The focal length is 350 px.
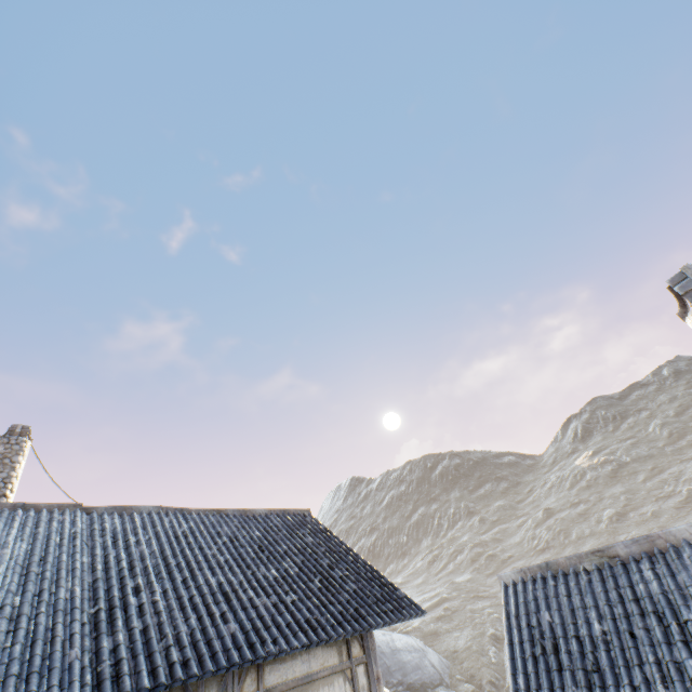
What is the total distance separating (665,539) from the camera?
5.19m

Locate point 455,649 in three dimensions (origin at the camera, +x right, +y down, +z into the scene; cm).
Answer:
(1053, 2909, 3319)

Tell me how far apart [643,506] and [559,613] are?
59.2 m

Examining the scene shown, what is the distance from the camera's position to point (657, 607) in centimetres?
473

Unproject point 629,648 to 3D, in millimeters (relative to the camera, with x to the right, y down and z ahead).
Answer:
(3772, 4016, 4598)

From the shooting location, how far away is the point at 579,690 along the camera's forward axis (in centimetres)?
468

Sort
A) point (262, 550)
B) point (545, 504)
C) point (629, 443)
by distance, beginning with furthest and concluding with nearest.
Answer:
point (629, 443) → point (545, 504) → point (262, 550)

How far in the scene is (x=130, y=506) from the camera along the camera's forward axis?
782 cm

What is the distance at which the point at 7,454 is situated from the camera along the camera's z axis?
9430 millimetres

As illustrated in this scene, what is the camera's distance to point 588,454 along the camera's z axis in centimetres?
7569

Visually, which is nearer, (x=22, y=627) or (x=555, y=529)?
(x=22, y=627)

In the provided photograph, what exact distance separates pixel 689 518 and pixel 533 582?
5143 cm

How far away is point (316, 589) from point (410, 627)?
143 ft

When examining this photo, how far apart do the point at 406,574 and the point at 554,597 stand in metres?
75.0

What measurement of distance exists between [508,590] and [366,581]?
2.92 meters

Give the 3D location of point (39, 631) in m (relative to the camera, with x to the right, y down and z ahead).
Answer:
(-3.73, 3.48, 4.21)

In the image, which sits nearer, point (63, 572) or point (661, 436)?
point (63, 572)

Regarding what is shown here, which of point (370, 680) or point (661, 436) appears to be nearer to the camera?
point (370, 680)

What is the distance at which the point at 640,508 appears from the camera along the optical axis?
156 ft

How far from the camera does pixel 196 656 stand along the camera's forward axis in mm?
4582

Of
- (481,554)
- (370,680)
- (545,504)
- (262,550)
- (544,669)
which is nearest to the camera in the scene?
(544,669)

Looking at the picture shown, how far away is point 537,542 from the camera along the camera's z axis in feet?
172

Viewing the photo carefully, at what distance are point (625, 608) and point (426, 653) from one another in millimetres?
35187
